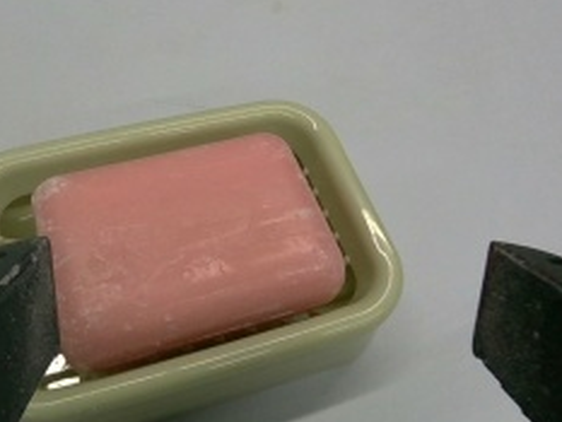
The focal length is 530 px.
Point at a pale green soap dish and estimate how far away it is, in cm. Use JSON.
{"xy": [78, 411], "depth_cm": 12.9}
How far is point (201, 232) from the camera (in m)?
0.137
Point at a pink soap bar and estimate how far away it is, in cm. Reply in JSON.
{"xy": [194, 249], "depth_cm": 13.5}
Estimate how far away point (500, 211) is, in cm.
20.4
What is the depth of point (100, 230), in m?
0.135
